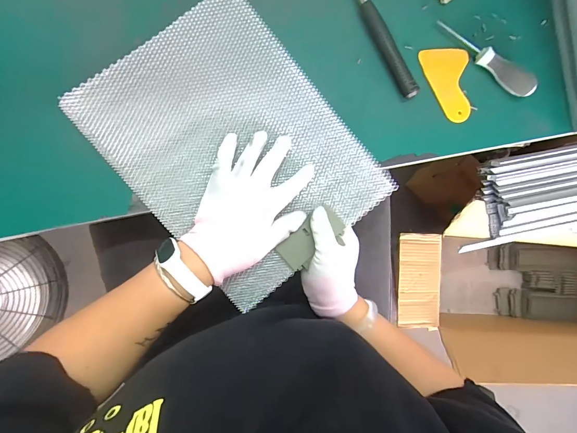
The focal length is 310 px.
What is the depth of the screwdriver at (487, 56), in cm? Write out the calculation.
Edges: (436, 22), (537, 87)
Physical size parallel to the image plane ~ 16.0 cm
Apparent size = sqrt((537 - 436)**2 + (87 - 22)**2) = 120 px
Depth = focal length * physical size / apparent size = 310 * 16.0 / 120 = 41.3 cm
